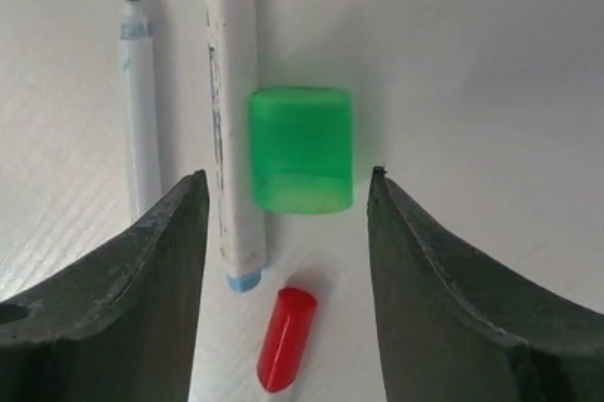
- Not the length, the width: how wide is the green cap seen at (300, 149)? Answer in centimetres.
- 3 cm
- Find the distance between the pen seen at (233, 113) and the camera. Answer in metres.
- 0.17 m
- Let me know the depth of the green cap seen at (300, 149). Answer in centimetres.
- 17 cm
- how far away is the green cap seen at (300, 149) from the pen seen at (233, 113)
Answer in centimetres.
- 2 cm
